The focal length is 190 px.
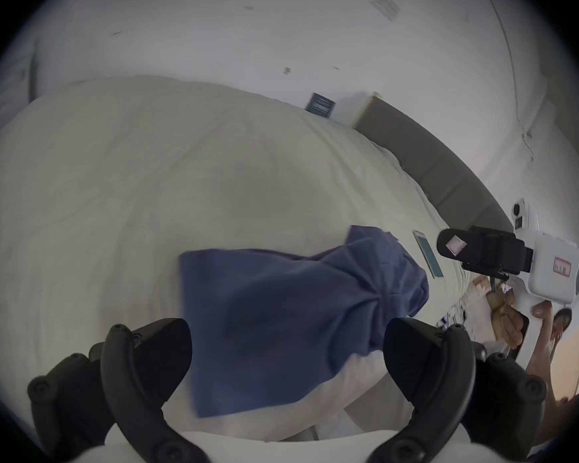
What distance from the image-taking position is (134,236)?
16.0 cm

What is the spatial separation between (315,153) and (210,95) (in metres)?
0.441

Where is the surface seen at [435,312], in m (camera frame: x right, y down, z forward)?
(0.356, 0.195, 0.338)

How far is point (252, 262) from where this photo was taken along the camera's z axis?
0.636 ft

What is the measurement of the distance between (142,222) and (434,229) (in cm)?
86.0

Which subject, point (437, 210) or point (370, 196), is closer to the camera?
point (370, 196)

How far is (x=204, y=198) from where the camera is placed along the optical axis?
0.771 ft

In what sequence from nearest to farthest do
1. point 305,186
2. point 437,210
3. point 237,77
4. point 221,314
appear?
point 221,314 < point 305,186 < point 437,210 < point 237,77

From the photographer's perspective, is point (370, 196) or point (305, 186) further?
point (370, 196)

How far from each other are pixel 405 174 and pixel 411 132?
0.273 metres

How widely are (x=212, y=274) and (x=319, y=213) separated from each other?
0.709ft

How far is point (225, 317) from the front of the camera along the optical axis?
15.5 cm

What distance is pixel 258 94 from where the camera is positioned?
79.3 cm

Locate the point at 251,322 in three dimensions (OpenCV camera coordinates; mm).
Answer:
(-35, 85, 161)

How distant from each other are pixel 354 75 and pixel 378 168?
78.4cm

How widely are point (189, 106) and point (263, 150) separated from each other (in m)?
0.276

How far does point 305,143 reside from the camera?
51.5 centimetres

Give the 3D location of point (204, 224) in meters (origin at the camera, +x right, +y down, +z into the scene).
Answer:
(-0.103, -0.009, 0.213)

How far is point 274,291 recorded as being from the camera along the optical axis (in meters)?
0.178

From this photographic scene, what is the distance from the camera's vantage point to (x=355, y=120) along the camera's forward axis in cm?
115.1

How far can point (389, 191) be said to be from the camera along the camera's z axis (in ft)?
1.926

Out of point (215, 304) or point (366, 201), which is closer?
point (215, 304)

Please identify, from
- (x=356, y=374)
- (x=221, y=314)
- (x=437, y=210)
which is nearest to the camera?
(x=221, y=314)
